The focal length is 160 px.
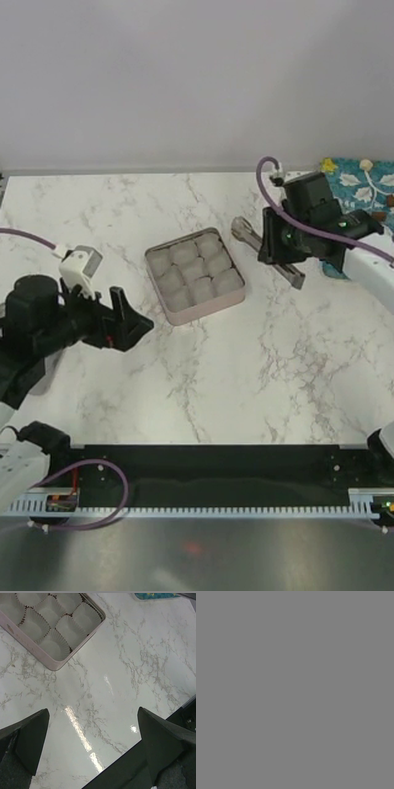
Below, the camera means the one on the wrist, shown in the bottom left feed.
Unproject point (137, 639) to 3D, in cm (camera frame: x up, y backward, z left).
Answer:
(15.8, -48.8, -12.1)

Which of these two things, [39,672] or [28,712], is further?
[39,672]

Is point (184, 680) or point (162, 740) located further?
point (184, 680)

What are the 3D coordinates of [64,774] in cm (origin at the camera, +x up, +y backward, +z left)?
(-17.4, -32.8, 7.0)

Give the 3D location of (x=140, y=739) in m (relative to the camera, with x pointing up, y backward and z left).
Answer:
(-0.129, -0.428, -0.114)

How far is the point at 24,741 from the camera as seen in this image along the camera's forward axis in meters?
0.096

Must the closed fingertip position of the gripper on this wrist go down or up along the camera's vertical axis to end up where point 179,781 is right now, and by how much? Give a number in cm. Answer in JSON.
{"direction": "down", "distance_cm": 2.5}

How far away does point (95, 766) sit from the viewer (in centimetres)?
36.1

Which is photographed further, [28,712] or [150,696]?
[150,696]

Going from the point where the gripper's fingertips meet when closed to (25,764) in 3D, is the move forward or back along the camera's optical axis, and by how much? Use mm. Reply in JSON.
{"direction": "back", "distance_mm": 53}

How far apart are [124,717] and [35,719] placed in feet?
1.076

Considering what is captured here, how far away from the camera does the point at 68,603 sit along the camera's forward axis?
384 millimetres

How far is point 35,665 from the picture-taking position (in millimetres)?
341

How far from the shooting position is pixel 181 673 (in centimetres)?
54.8

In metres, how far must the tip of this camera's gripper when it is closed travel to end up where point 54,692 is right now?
0.220

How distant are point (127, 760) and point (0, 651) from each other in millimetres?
379

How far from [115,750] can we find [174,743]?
329 mm

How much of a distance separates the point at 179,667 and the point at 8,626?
1.696 feet

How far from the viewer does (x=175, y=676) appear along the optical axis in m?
0.532

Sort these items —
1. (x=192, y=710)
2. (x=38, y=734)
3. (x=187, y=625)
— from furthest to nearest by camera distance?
(x=187, y=625) → (x=192, y=710) → (x=38, y=734)

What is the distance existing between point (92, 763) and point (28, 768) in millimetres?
283

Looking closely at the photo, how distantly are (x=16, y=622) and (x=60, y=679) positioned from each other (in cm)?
14.6

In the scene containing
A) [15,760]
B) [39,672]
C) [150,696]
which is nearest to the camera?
[15,760]

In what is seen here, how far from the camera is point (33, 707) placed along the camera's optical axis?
0.326 metres

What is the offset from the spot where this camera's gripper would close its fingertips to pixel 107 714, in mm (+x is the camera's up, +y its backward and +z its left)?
(-39, -248, -29)

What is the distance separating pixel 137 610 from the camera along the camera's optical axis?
20.12 inches

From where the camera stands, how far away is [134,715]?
0.432 m
